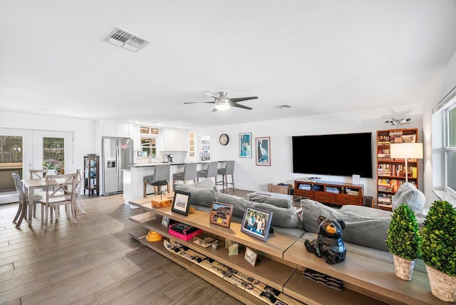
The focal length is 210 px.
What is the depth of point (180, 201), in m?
2.529
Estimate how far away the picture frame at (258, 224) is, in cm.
181.1
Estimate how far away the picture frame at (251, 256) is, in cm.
188.0
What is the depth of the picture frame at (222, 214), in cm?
212.1
